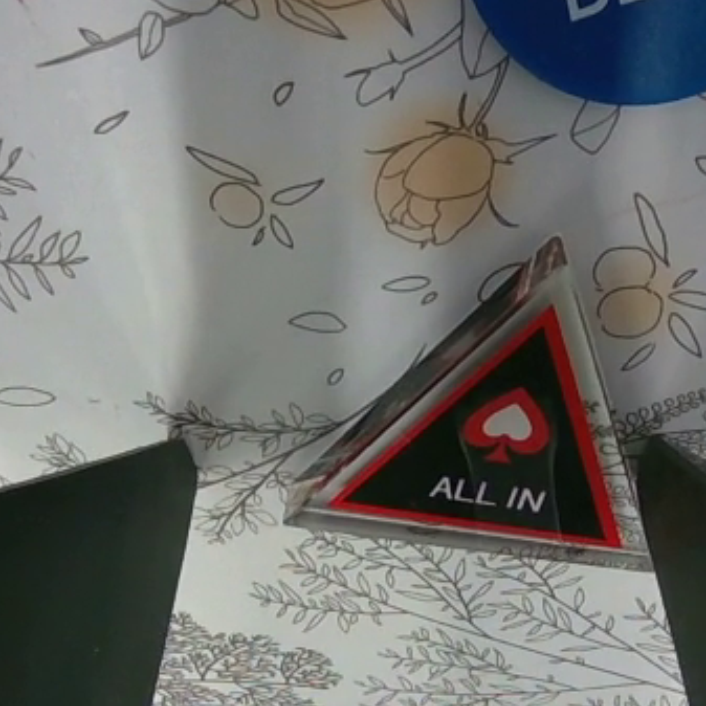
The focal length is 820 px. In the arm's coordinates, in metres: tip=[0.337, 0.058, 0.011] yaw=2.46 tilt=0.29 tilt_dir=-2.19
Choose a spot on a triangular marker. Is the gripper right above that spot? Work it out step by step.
Triangular marker: pixel (491, 447)
Spot straight below the gripper: (412, 462)
Offset right in the image: about 0.013 m
Offset up in the image: about 0.008 m
Image right, in the arm's axes = (cos(yaw), sin(yaw)) = (cos(2.46), sin(2.46)) = (-0.777, 0.630)
Image up, in the arm's axes = (-sin(yaw), cos(yaw)) = (-0.630, -0.777)
Move = offset right * image right + offset up * image up = 0.013 * (-0.777, 0.630) + 0.008 * (-0.630, -0.777) = (-0.015, 0.002) m
Target = tip + move = (0.337, 0.058) + (-0.015, 0.002) = (0.322, 0.060) m
Length of the move = sqrt((-0.015)^2 + 0.002^2) = 0.015 m
Lined up (within 0.02 m)? 0.015 < 0.02, so yes
